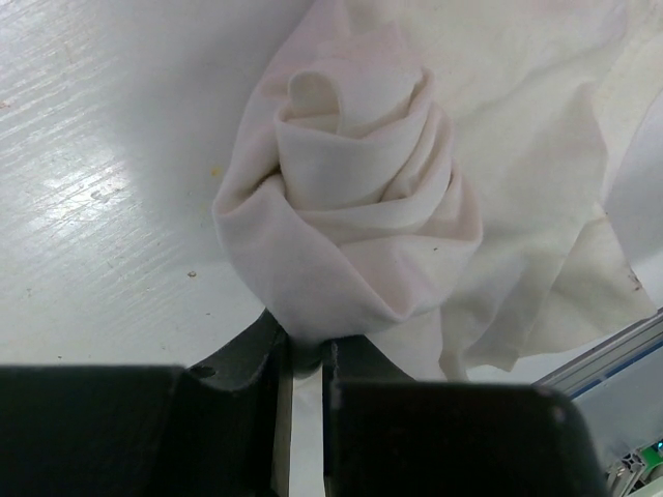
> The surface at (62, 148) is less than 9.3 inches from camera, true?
yes
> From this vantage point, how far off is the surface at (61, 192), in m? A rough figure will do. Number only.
0.12
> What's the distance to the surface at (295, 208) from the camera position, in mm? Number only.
118
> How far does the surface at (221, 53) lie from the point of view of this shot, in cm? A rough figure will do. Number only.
11
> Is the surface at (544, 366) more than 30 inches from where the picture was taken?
no
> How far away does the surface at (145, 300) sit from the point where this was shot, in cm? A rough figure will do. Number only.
15
